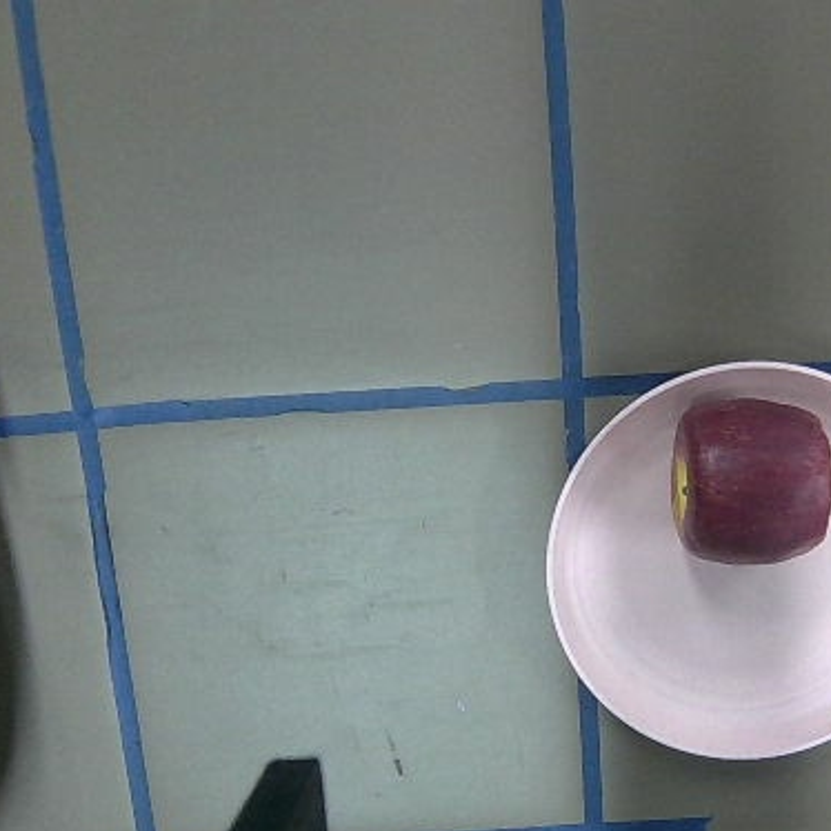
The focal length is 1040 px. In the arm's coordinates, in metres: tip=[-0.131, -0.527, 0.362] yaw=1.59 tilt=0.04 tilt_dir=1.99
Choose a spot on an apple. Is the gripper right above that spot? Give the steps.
Apple: pixel (752, 461)
Where the gripper would land: (573, 477)
Offset right in the picture ≈ 0.075 m
Offset up in the picture ≈ 0.012 m
Picture right, in the arm's axes = (cos(yaw), sin(yaw)) = (cos(1.59), sin(1.59)) = (-0.019, 1.000)
Picture up, in the arm's axes = (-sin(yaw), cos(yaw)) = (-1.000, -0.019)
Move = offset right × picture right + offset up × picture up = 0.075 × (-0.019, 1.000) + 0.012 × (-1.000, -0.019) = (-0.013, 0.075) m
New position = tip + move = (-0.131, -0.527) + (-0.013, 0.075) = (-0.144, -0.452) m
Distance to move = √((-0.013)² + 0.075²) = 0.076 m
Lined up (within 0.02 m)? 0.076 ≥ 0.02, so no
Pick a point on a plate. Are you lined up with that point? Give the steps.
Plate: pixel (727, 661)
Where the gripper would land: (573, 477)
Offset right in the picture ≈ 0.079 m
Offset up in the picture ≈ -0.101 m
Picture right, in the arm's axes = (cos(yaw), sin(yaw)) = (cos(1.59), sin(1.59)) = (-0.019, 1.000)
Picture up, in the arm's axes = (-sin(yaw), cos(yaw)) = (-1.000, -0.019)
Move = offset right × picture right + offset up × picture up = 0.079 × (-0.019, 1.000) + (-0.101) × (-1.000, -0.019) = (0.099, 0.081) m
New position = tip + move = (-0.131, -0.527) + (0.099, 0.081) = (-0.032, -0.446) m
Distance to move = √(0.099² + 0.081²) = 0.128 m
Lined up (within 0.02 m)? 0.128 ≥ 0.02, so no
